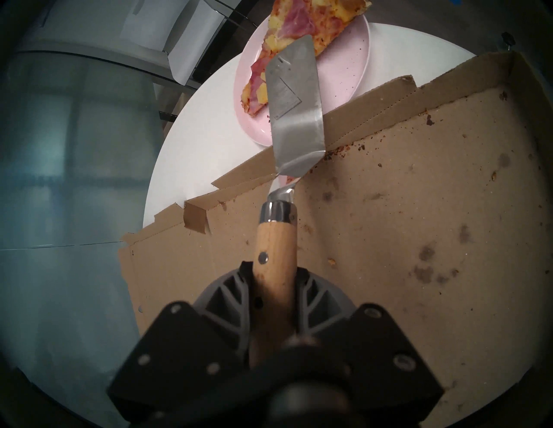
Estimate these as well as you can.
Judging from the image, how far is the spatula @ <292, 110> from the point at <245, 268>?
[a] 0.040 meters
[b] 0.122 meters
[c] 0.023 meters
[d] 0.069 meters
b
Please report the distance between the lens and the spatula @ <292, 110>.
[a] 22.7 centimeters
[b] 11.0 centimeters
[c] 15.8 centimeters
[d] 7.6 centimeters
c
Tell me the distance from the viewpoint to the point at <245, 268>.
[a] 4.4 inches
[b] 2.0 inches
a
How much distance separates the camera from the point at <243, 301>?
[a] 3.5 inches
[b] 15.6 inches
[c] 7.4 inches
a
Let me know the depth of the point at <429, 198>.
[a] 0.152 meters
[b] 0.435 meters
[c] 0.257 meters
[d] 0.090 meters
a
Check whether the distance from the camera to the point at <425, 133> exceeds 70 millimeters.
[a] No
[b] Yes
b
